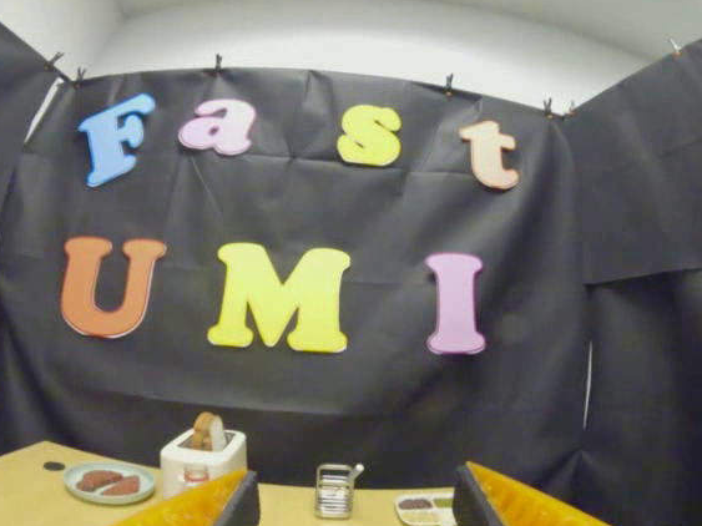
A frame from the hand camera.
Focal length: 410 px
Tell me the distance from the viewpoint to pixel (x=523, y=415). 37.6 in
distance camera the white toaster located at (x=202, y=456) 22.4 in
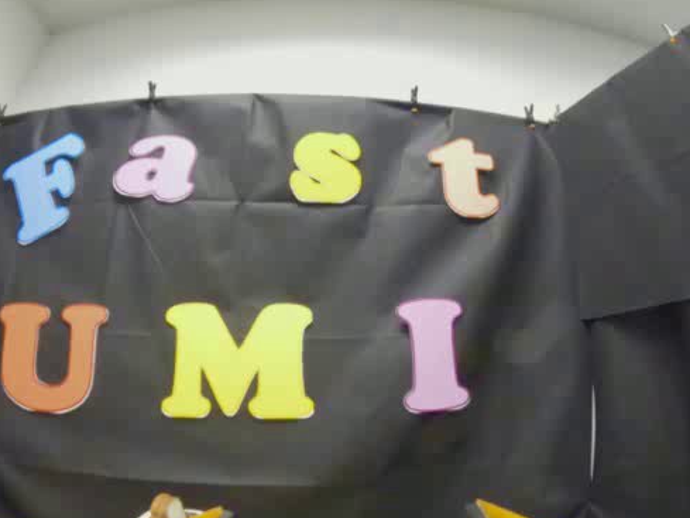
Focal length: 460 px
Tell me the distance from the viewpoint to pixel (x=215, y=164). 50.2 in
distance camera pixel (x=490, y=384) 40.7 in
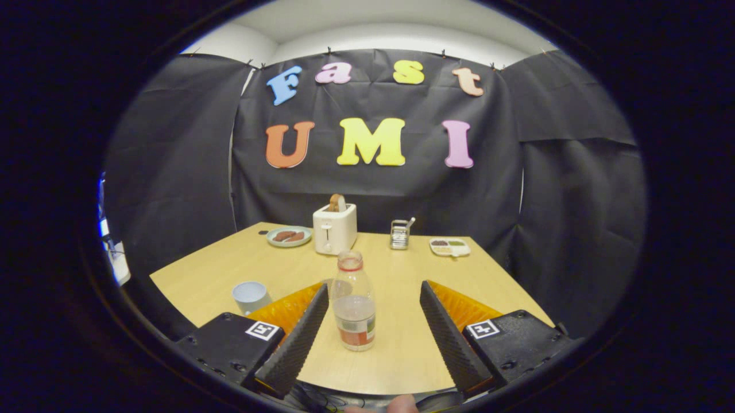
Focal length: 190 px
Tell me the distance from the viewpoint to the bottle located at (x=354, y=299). 8.4 in
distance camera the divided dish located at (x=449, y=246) 26.0 in
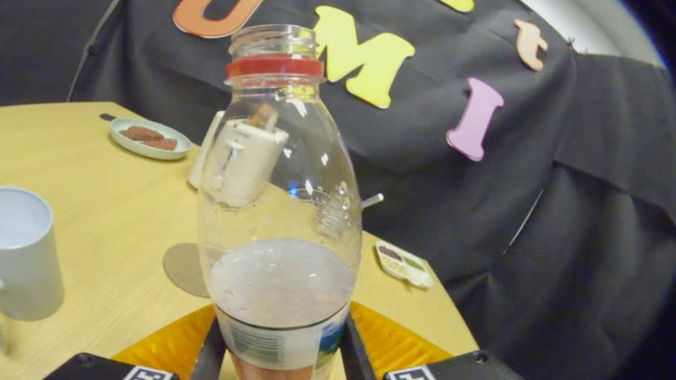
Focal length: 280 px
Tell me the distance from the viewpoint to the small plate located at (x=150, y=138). 21.7 in
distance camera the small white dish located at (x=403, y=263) 24.1 in
